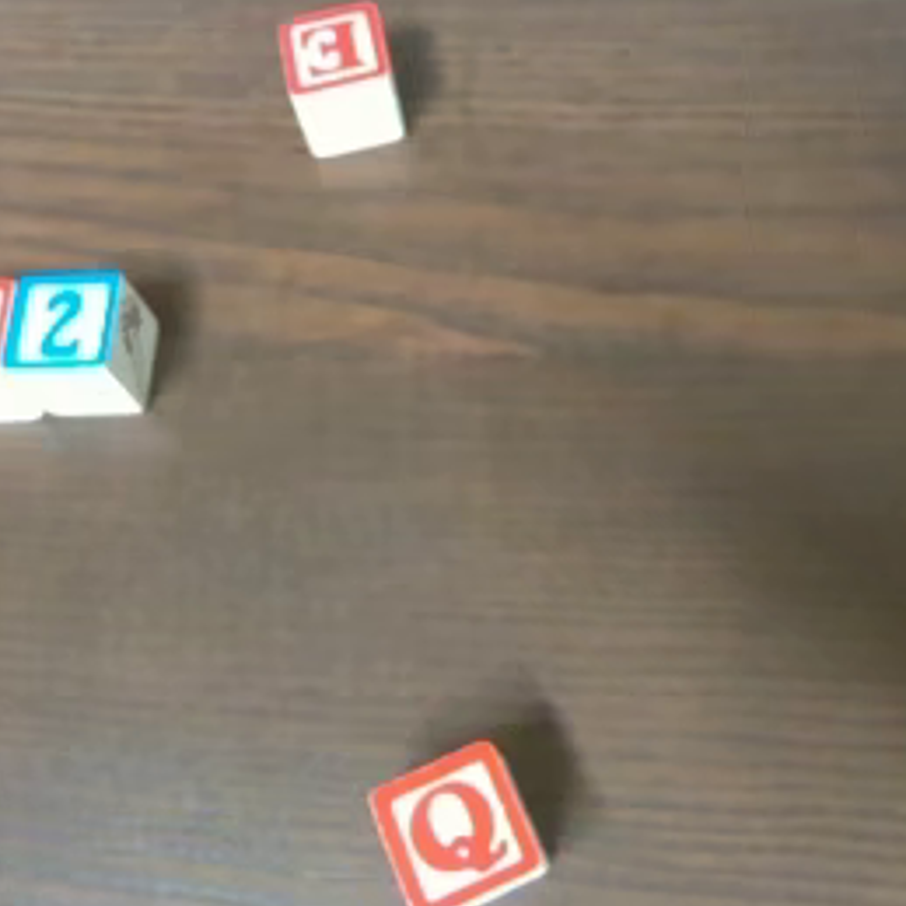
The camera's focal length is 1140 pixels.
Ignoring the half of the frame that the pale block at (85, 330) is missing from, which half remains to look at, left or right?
left
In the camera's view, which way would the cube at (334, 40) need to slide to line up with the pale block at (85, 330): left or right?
left
